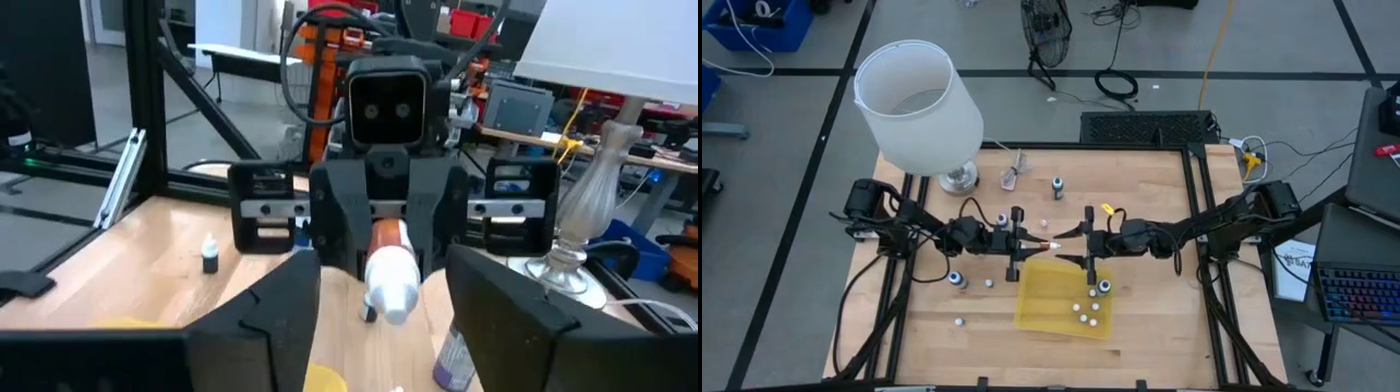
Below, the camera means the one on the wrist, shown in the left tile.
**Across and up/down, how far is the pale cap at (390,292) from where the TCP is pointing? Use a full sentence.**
The alignment correction needed for the pale cap at (390,292) in the gripper frame is 0.1 centimetres right and 0.4 centimetres down.

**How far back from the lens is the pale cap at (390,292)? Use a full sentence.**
The camera sees the pale cap at (390,292) at a depth of 9.9 centimetres.

